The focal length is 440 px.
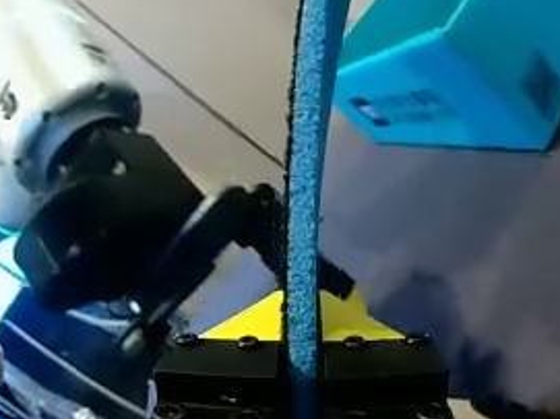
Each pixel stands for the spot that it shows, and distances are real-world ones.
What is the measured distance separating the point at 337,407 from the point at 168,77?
1.828 meters

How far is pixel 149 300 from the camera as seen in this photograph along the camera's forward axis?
0.233m

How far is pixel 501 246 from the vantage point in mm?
311

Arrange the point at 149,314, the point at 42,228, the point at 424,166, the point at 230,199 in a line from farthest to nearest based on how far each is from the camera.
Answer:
1. the point at 424,166
2. the point at 149,314
3. the point at 230,199
4. the point at 42,228

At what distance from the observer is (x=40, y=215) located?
15.6 cm

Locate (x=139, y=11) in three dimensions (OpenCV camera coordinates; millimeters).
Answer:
(-607, -812, 1630)

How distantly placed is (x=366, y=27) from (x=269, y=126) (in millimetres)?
1227

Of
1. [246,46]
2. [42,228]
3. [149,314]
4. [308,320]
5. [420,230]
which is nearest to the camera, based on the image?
[308,320]

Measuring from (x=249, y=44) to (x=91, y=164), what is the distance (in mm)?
1645

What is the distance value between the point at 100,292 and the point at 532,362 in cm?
24.7

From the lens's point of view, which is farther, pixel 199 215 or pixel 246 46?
pixel 246 46

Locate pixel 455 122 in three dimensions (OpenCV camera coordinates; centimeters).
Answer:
(17.1, -8.1, 39.5)

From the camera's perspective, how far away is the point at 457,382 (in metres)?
0.270

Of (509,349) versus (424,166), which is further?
(424,166)

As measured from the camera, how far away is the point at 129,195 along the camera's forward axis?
18.2 centimetres

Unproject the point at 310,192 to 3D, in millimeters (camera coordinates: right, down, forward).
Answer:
(6, -3, 82)

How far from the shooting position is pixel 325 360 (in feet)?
0.277

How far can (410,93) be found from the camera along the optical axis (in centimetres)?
40.9

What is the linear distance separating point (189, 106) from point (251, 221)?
66.44 inches

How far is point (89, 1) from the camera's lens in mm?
1598

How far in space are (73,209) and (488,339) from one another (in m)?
0.265

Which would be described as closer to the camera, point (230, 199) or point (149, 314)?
point (230, 199)

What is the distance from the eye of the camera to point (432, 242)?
39.3cm
